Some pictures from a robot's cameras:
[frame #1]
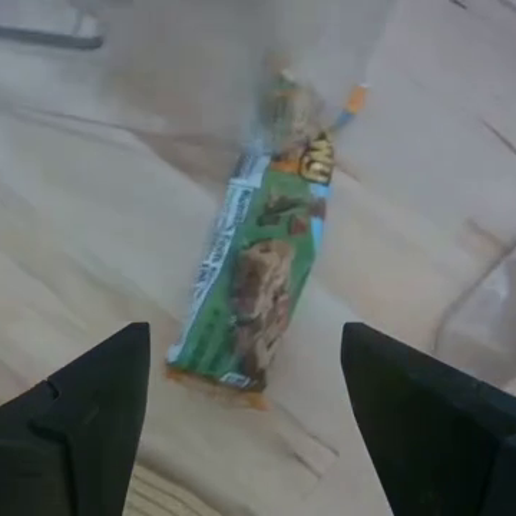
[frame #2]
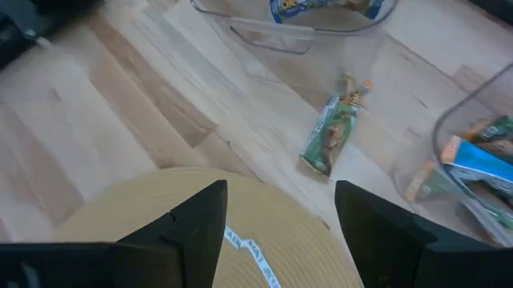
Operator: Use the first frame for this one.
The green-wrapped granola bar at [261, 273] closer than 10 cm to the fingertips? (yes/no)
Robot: Yes.
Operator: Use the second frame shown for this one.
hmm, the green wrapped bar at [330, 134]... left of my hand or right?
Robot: Relative to the gripper, the green wrapped bar at [330, 134] is on the right.
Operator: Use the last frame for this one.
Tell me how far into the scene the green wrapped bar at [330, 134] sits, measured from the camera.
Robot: The camera's distance to the green wrapped bar at [330, 134] comes out to 26.9 cm.
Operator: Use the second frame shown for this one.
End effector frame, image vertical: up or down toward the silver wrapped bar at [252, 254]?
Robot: To be aimed dead at the silver wrapped bar at [252, 254], I should move in my camera view down.
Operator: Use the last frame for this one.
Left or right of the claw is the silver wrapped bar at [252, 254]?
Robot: To grasp the silver wrapped bar at [252, 254], the jaws have to slide left.
